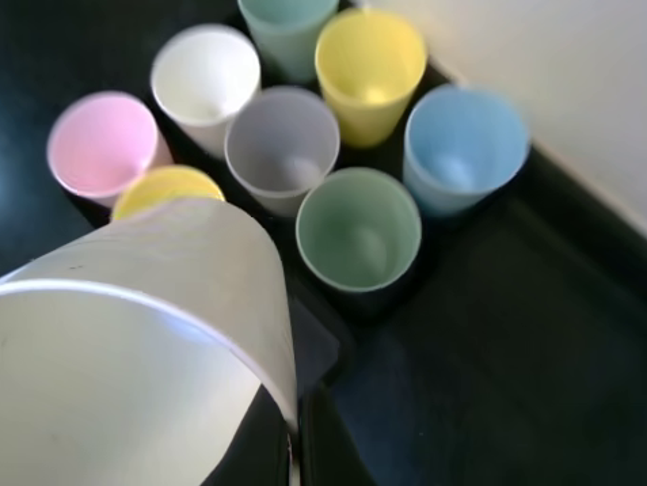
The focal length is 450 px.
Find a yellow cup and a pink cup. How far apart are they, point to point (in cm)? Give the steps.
Yellow cup: pixel (172, 182), depth ≈ 30.0 cm
Pink cup: pixel (106, 141), depth ≈ 32.9 cm
Gap across the image ≈ 6.7 cm
Depth gap = 32.9 - 30.0 = 2.9 cm
Distance = √(gap across the image² + depth gap²) = √(6.7² + 2.9²) = 7.3 cm
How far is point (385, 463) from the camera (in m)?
0.32
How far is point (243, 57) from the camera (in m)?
0.30
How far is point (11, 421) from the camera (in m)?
0.09
